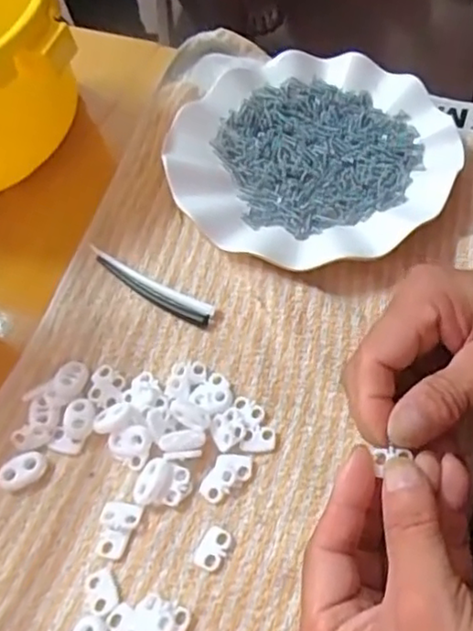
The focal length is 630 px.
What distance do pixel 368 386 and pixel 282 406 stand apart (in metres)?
0.076

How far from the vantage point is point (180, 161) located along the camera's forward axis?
411 mm

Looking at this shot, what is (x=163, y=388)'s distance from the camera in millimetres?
353

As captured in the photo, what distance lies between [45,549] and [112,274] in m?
0.153

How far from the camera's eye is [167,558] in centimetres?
31.4

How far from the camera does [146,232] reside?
0.413 m

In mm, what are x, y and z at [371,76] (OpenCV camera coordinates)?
(98, -172, 430)

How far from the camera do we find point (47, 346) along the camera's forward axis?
38.3 cm

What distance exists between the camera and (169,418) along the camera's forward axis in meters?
0.340

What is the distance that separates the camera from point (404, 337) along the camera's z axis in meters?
0.271

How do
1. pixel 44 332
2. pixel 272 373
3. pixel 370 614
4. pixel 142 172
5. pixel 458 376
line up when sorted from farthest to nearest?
pixel 142 172 → pixel 44 332 → pixel 272 373 → pixel 458 376 → pixel 370 614

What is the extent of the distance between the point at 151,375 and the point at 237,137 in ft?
0.566

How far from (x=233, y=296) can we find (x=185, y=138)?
0.119 metres

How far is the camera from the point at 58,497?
0.339 meters

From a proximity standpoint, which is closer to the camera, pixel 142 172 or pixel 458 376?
pixel 458 376

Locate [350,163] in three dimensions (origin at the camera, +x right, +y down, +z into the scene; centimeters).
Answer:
(7.7, -10.1, 40.4)

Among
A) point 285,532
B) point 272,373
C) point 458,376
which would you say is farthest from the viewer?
point 272,373

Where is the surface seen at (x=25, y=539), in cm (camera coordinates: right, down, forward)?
(-9.6, 10.4, 33.2)

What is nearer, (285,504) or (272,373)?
(285,504)

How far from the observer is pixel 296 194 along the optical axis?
399mm

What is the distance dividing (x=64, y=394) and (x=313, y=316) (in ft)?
0.447

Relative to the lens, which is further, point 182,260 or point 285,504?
point 182,260

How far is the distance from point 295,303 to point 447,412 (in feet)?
0.395
